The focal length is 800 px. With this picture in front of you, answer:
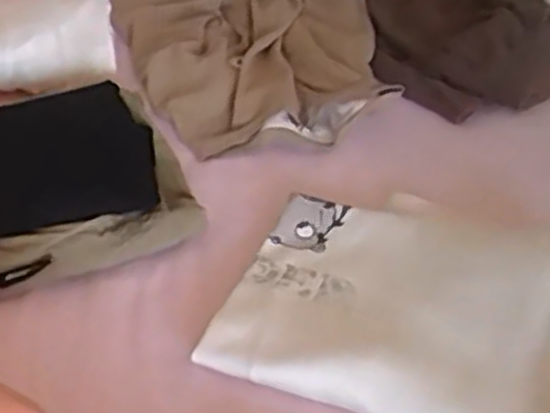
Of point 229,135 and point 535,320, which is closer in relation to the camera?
point 535,320

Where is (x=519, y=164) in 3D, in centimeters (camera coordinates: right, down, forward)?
(20.4, -3.5, 65.9)

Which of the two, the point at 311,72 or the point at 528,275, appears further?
the point at 311,72

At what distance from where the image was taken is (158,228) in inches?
22.11

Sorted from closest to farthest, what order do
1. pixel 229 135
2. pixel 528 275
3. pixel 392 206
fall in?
pixel 528 275 < pixel 392 206 < pixel 229 135

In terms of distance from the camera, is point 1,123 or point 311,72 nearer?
point 1,123

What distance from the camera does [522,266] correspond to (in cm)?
51.5

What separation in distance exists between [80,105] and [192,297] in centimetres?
18.9

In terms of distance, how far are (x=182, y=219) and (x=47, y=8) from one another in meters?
0.293

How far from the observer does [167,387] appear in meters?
0.487

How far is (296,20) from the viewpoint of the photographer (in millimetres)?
775

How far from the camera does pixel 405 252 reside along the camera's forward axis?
55.0 cm

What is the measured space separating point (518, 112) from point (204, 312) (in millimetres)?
368

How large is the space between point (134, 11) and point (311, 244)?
38.0 centimetres

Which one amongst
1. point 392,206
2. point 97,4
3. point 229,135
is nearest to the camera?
point 392,206

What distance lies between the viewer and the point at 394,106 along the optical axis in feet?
2.247

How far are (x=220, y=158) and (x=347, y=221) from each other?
130 mm

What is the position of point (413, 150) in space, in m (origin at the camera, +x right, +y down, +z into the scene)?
(0.114, -0.046, 0.655)

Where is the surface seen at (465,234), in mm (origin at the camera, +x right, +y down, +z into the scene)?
(135, 20, 562)

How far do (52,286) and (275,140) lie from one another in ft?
0.700

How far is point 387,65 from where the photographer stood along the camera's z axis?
2.465 feet

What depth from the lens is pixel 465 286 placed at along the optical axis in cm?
51.5

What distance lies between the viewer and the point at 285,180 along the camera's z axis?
0.611 m
